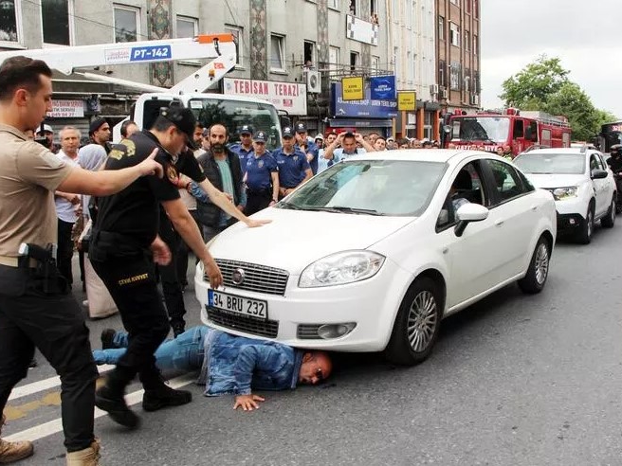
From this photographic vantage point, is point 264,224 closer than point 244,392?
No

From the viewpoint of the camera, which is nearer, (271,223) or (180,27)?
(271,223)

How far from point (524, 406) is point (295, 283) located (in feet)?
5.22

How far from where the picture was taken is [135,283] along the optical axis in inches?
142

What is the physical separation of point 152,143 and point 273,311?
4.44 feet

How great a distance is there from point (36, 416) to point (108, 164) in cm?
163

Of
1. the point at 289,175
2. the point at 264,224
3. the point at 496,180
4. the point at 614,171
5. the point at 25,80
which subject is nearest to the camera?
the point at 25,80

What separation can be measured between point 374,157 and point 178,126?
106 inches

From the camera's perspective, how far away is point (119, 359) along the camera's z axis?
3.67m

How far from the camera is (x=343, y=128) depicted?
28.1m

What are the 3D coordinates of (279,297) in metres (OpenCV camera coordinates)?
(-0.21, 0.42, 4.21)

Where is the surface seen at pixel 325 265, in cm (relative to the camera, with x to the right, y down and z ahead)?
(10, 21, 424)

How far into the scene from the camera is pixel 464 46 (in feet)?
162

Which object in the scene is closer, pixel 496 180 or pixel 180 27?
pixel 496 180

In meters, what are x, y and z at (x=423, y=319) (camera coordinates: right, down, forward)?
(0.81, 0.62, 4.69)

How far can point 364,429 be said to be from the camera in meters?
3.65

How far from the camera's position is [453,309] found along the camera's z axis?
16.9 ft

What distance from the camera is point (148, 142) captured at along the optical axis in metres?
3.54

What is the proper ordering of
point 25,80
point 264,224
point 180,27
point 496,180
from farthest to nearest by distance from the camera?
point 180,27
point 496,180
point 264,224
point 25,80

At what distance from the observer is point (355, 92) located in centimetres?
2621

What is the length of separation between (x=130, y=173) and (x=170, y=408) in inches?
68.5

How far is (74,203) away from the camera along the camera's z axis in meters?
6.30

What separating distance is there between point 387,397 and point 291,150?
5.61m
